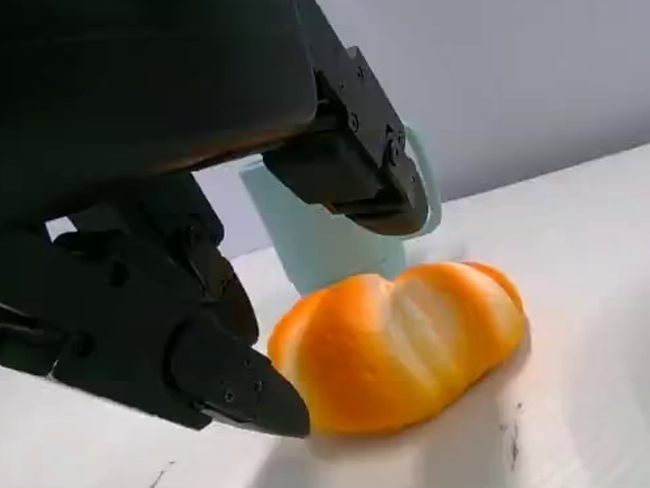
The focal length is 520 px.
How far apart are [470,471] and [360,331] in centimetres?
5.5

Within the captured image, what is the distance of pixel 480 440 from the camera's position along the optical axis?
0.163 m

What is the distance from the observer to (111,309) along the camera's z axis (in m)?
0.088

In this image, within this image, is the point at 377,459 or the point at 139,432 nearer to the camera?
the point at 377,459

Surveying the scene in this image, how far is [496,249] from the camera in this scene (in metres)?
0.315

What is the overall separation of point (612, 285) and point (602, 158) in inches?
8.92

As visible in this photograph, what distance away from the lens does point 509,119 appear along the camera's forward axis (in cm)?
44.9

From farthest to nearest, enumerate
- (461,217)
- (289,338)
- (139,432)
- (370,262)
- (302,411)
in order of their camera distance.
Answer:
(461,217), (370,262), (139,432), (289,338), (302,411)

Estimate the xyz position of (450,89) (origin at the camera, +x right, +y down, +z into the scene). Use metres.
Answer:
(0.109, -0.134, 0.450)

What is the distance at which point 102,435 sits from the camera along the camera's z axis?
0.887ft

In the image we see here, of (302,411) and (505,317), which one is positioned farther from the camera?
(505,317)

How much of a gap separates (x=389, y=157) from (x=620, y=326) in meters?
0.123

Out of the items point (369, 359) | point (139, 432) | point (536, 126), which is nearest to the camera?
point (369, 359)

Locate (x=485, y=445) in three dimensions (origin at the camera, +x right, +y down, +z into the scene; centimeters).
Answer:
(5.1, 6.4, 16.1)

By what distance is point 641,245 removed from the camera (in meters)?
0.248

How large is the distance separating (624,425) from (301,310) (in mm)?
114

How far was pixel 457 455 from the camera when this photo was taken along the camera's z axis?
0.528 feet

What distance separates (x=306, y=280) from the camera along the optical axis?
0.299 meters

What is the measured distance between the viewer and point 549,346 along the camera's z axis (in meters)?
0.199

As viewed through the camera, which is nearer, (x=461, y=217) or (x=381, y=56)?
(x=461, y=217)

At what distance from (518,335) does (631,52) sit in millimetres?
333

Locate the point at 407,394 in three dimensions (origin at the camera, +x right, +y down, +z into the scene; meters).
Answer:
(0.027, 0.050, 0.171)

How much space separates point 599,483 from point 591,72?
38.3 cm
